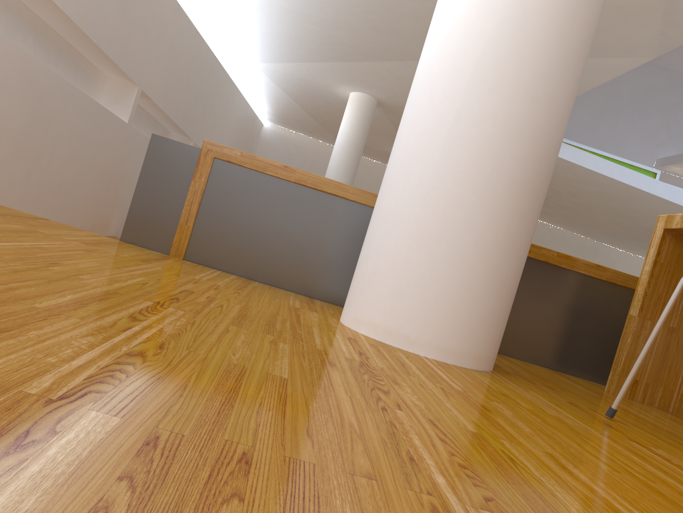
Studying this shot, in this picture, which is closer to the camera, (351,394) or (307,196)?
(351,394)

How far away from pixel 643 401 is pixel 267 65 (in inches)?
299

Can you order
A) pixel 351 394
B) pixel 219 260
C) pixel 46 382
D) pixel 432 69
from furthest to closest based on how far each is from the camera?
pixel 219 260 → pixel 432 69 → pixel 351 394 → pixel 46 382

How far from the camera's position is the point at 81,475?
36 cm

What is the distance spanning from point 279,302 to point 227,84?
609 centimetres

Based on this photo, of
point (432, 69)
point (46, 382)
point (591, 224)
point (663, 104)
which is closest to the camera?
point (46, 382)

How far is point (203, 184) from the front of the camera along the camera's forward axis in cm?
200

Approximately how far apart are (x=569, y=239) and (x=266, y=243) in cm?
1261

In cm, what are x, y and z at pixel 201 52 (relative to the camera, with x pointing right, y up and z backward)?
(-128, 186, -541)

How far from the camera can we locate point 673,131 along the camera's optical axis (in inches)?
533

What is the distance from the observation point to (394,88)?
8.00m

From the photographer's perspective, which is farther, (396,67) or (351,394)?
(396,67)

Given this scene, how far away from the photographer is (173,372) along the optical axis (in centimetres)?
63

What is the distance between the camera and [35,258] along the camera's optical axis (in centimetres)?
110

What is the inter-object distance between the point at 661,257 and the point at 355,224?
99 cm

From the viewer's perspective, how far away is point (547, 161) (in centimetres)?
147

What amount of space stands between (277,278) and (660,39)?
15.3ft

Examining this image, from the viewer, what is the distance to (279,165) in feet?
6.62

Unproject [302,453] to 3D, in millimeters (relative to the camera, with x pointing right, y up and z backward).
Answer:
(-33, -169, -507)

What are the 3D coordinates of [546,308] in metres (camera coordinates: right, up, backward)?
(0.74, -0.19, -2.12)

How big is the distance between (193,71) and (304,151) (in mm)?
7601

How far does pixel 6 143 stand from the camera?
2.53 meters

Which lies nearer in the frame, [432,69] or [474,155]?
[474,155]
